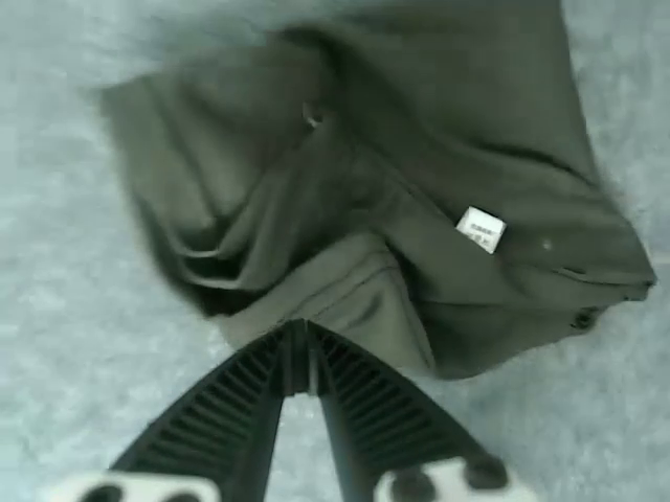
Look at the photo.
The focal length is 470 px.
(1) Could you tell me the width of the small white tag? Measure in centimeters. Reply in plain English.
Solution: Approximately 1 cm.
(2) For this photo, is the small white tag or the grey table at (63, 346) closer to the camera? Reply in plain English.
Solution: The small white tag sits closer.
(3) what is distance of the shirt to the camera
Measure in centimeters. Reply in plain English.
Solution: 18 cm, roughly.
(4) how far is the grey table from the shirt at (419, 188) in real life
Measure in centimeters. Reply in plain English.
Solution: Estimated: 18 cm.
